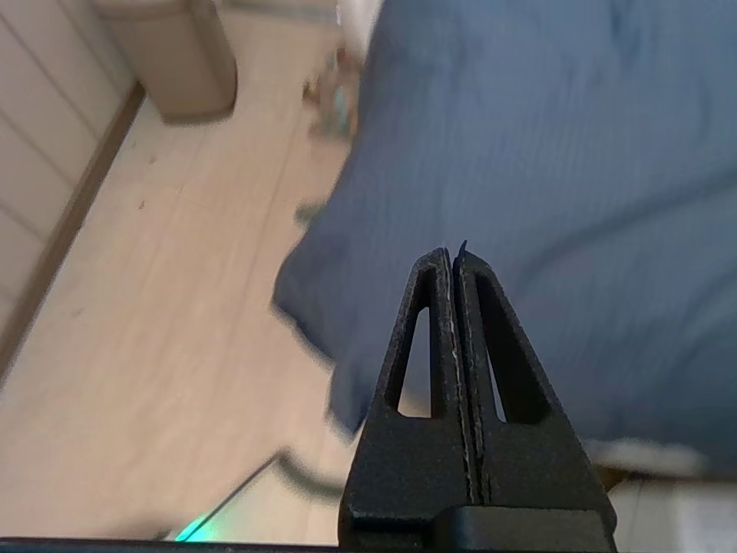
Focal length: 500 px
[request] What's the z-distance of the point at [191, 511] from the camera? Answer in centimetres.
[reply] 91.0
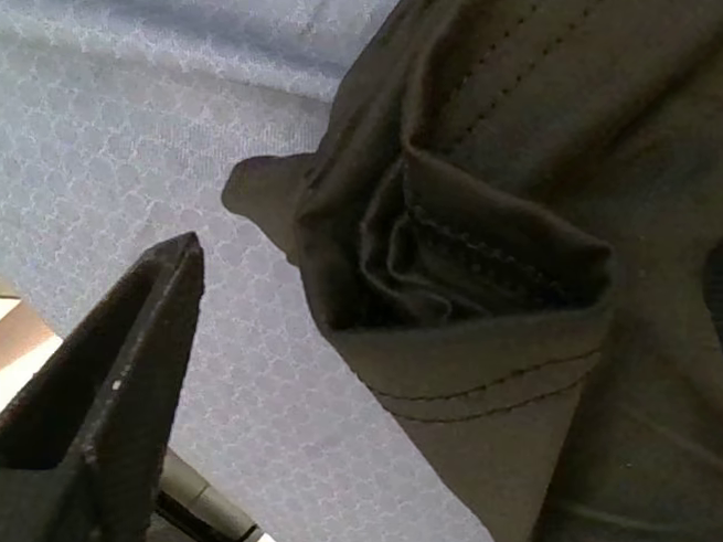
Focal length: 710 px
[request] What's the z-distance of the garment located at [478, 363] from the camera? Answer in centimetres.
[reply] 10.3
